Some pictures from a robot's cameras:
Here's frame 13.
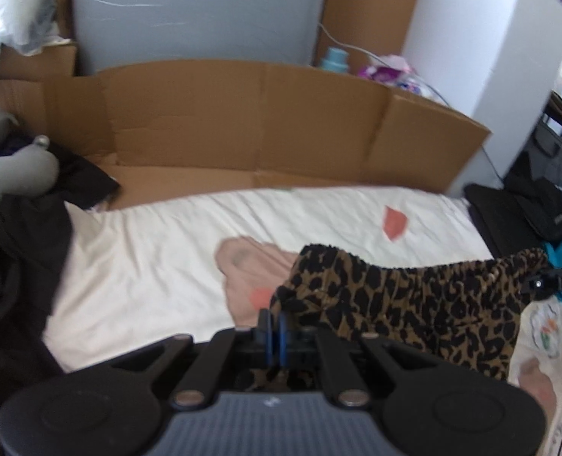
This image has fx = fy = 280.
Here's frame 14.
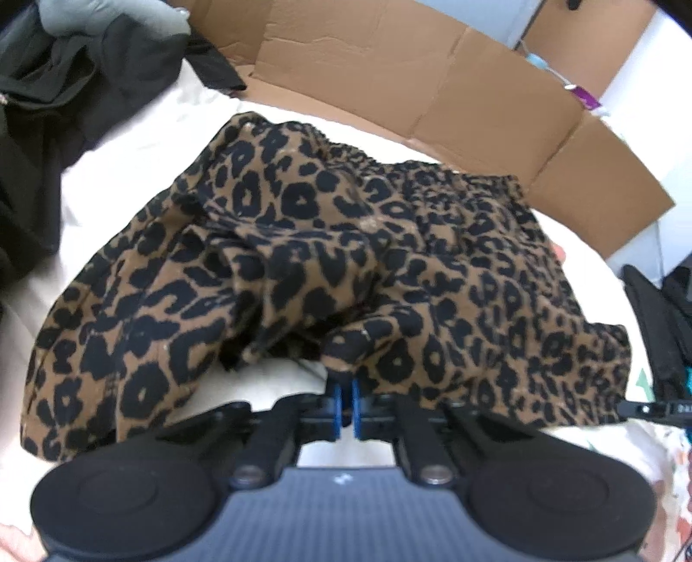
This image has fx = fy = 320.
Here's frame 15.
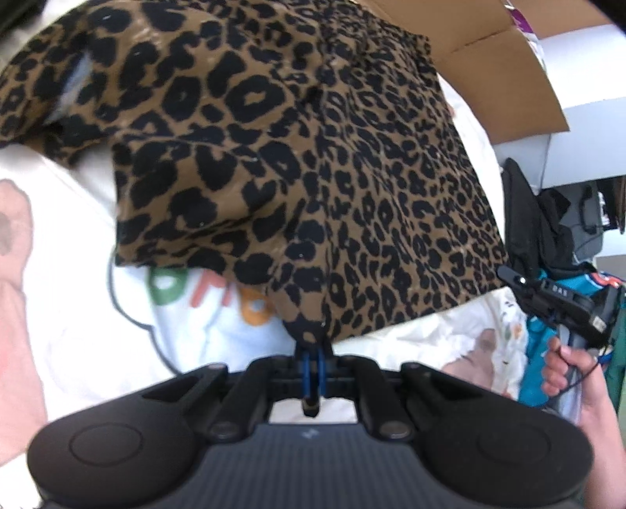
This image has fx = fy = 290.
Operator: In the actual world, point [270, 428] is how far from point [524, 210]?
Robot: approx 72.4 centimeters
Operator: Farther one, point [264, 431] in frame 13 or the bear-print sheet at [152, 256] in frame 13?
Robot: That's the bear-print sheet at [152, 256] in frame 13.
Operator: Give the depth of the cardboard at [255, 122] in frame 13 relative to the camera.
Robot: About 48.6 centimeters from the camera.
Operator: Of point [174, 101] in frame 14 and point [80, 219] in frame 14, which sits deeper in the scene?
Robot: Point [174, 101] in frame 14, it's more distant.
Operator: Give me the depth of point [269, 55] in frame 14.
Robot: It's 42.0 centimeters away.
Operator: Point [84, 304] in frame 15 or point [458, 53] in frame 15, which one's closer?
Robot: I'd say point [84, 304] in frame 15.
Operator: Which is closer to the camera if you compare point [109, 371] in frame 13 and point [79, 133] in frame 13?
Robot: Should be point [109, 371] in frame 13.
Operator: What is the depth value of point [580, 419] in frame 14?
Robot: I'd say 21.4 centimeters.
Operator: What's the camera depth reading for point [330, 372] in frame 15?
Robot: Somewhere near 10.6 centimeters.
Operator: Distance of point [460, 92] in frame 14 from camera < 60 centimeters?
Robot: Yep.
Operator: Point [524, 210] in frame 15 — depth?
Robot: The depth is 53.8 centimeters.
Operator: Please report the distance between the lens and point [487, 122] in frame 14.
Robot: It's roughly 40.6 centimeters from the lens.
